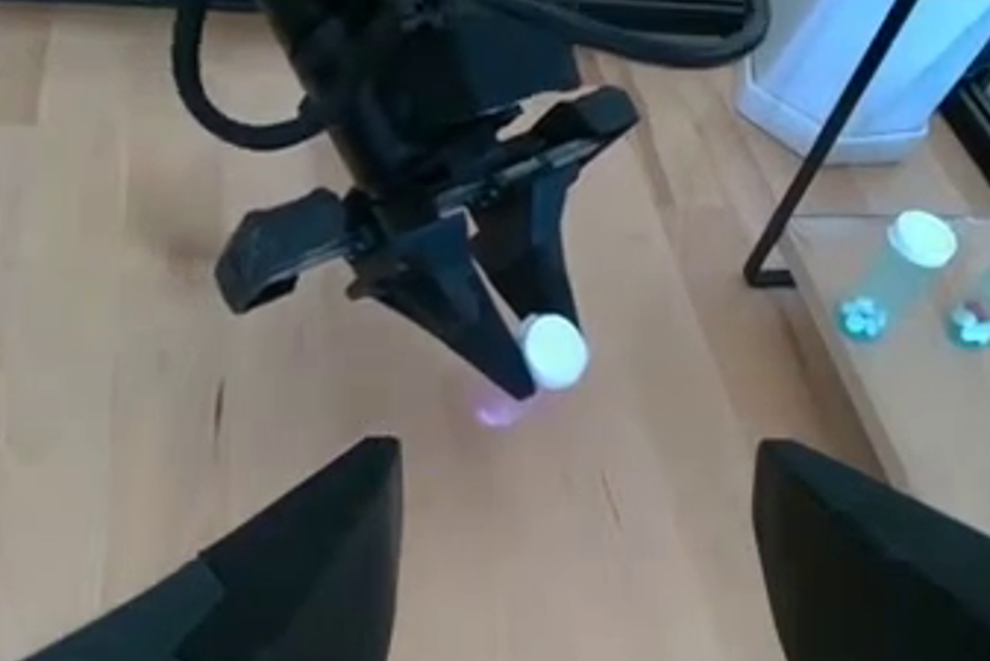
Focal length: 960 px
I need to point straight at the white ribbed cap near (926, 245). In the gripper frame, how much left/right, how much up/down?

Right by 6.9 inches and down by 2.0 inches

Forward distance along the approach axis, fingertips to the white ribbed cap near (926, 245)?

11.3 inches

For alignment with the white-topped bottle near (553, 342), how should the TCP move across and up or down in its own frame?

Right by 0.6 inches and down by 3.1 inches

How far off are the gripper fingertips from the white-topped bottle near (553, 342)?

10.1 inches

